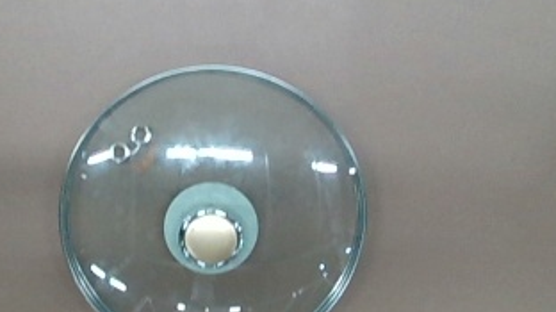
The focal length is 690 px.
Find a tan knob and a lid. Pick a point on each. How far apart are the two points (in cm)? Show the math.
Tan knob: pixel (209, 236), depth ≈ 49.4 cm
Lid: pixel (212, 198), depth ≈ 51.2 cm
Difference in the image plane ≈ 2.6 cm
Depth difference = 51.2 - 49.4 = 1.8 cm
Straight-line distance = √(difference in the image plane² + depth difference²) = √(2.6² + 1.8²) = 3.2 cm
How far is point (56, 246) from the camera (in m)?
0.553
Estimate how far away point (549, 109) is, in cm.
52.3
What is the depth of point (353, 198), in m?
0.539
